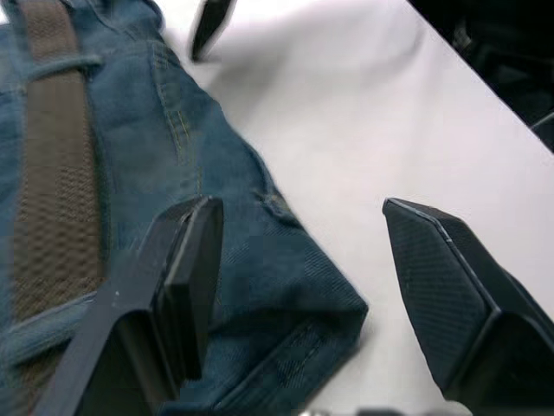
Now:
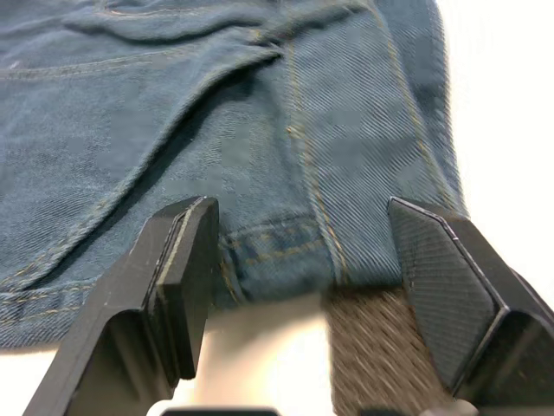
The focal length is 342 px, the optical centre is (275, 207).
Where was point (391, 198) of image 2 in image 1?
moved
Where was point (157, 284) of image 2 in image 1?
on the gripper
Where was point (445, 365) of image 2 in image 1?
on the gripper
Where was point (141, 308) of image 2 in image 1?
on the gripper
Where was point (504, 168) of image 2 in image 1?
out of view
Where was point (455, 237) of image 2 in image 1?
on the gripper
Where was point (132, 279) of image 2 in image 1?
on the gripper
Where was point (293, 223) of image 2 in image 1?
moved
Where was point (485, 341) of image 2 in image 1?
on the gripper
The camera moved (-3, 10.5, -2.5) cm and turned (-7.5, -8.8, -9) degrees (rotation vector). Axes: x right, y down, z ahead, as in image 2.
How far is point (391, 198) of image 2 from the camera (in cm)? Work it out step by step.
Match in image 1: it moved, so can't triangulate
Estimated depth ~ 9.8 cm
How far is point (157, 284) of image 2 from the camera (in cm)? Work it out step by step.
Match in image 1: it moves with the camera, so can't triangulate
Estimated depth ~ 6.1 cm
